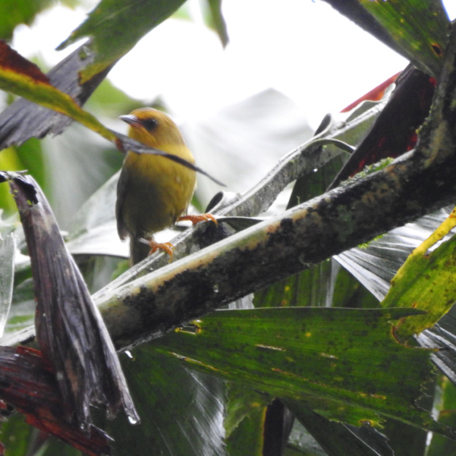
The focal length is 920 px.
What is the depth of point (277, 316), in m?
0.267
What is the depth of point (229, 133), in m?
0.482
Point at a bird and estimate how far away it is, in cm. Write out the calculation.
Position in the image: (153, 183)
Opposite edges: (141, 259), (159, 111)
Span in the image = √((159 - 141)² + (259 - 111)²) = 149 px
Physical span ≈ 8.0 cm
Distance = focal length · physical span / span in the image = 920 · 8.0 / 149 = 49.4 cm
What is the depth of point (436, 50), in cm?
24.9
